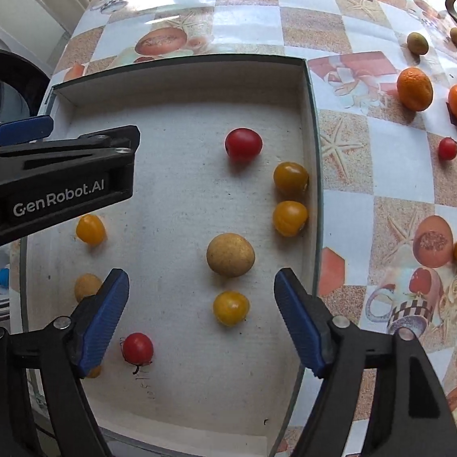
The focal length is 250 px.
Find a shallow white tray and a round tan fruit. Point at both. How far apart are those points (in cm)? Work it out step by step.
Shallow white tray: pixel (219, 390), depth ≈ 14.7 cm
Round tan fruit: pixel (230, 253), depth ≈ 13.9 cm
Offset across the image ≈ 11.0 cm
Depth offset = 14.7 - 13.9 = 0.8 cm
Total distance = √(offset across the image² + depth offset²) = √(11.0² + 0.8²) = 11.0 cm
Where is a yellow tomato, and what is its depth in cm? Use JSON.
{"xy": [290, 215], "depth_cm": 13.9}
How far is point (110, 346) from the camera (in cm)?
16.8
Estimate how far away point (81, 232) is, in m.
0.166
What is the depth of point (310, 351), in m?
0.068
